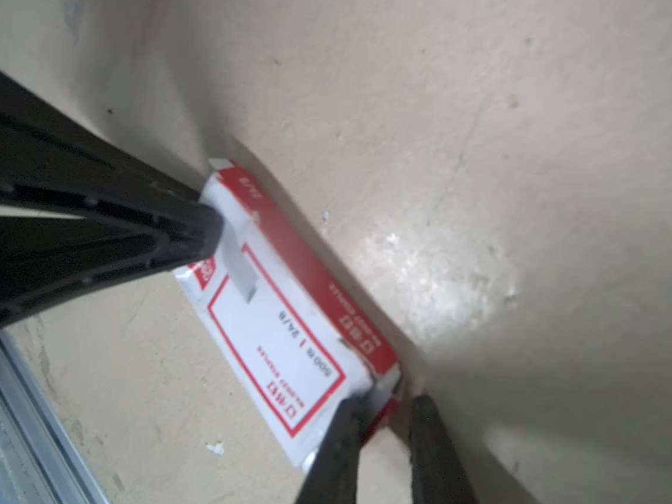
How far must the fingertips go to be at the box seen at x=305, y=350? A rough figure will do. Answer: My estimate: 3 cm.
